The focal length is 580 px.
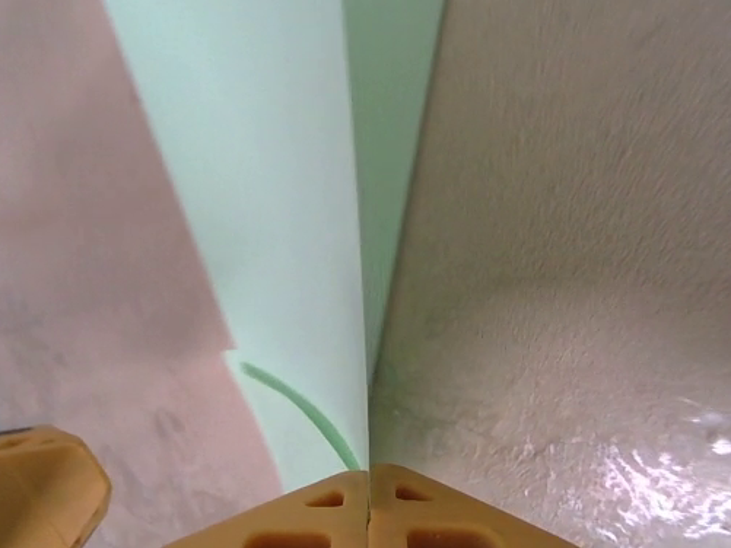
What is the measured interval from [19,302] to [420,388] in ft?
1.121

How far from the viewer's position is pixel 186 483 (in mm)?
272

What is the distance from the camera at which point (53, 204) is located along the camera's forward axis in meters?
0.296

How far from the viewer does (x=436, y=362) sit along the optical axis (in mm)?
144

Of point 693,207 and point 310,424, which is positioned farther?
point 310,424

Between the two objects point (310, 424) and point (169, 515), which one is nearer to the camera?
point (310, 424)

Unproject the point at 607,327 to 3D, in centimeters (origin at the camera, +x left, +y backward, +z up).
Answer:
(-4.8, -11.2, -1.0)

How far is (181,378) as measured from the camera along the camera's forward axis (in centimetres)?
24.5

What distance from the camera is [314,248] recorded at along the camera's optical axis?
0.165 m

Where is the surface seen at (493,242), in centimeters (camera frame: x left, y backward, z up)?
(-2.8, -12.5, 0.7)

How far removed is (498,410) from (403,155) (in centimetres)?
6.4

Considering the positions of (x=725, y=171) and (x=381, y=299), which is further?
(x=381, y=299)

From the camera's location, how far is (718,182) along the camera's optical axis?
0.305 feet

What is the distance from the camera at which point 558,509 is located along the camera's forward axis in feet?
0.427

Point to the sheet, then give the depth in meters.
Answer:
(272,161), 0.168 meters

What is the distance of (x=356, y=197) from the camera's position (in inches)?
5.87

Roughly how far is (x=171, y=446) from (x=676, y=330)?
0.236 metres

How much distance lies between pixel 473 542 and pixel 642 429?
5.8 centimetres
